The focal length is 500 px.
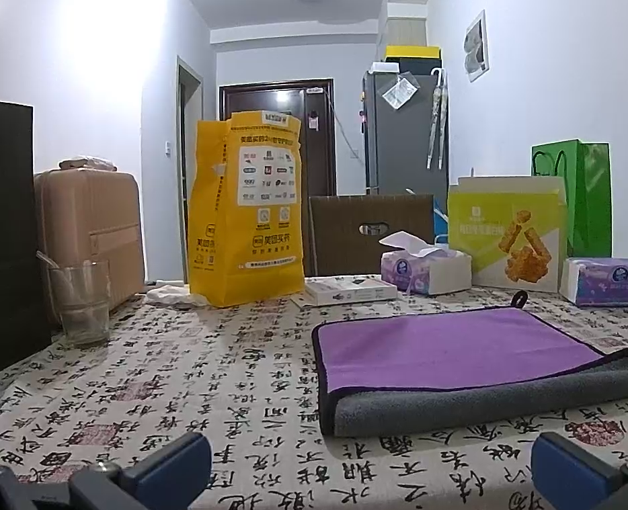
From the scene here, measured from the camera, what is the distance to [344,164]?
5.012 meters

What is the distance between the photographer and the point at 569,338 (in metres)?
0.498

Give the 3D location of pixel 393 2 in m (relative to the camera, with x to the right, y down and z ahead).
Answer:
(0.597, -2.135, 3.797)

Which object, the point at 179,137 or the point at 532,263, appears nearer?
the point at 532,263

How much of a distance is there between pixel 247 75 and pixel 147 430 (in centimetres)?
505.8

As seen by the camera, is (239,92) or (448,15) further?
(239,92)

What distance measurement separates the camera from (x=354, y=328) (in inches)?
23.30

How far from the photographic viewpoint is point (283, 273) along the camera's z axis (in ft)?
2.731

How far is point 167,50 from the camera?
339.2cm

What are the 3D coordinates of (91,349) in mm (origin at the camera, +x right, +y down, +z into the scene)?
(-280, 110, 575)

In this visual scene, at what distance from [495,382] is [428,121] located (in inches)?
125.52

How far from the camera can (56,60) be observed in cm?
285.8

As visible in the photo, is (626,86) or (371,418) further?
(626,86)

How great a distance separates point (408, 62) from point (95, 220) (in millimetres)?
3170

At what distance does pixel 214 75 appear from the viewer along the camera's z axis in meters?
4.913

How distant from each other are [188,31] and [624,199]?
3764mm

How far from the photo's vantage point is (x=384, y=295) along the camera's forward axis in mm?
771

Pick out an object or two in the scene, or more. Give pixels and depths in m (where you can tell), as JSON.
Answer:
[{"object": "glass", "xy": [83, 304]}, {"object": "snack box", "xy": [509, 242], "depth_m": 0.802}, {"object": "calligraphy-print tablecloth", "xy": [254, 402], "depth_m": 0.398}, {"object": "yellow bag", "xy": [247, 207], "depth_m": 0.768}, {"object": "green bag", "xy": [578, 195], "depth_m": 0.795}, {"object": "towel", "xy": [463, 353], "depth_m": 0.479}]
